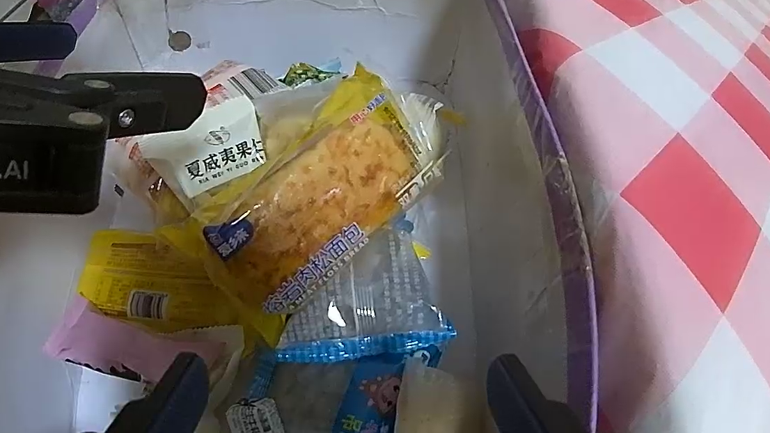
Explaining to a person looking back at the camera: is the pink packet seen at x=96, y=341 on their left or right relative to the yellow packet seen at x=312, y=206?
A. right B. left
A. right
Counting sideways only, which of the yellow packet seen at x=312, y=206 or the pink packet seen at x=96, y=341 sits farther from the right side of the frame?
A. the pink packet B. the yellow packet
A. the pink packet
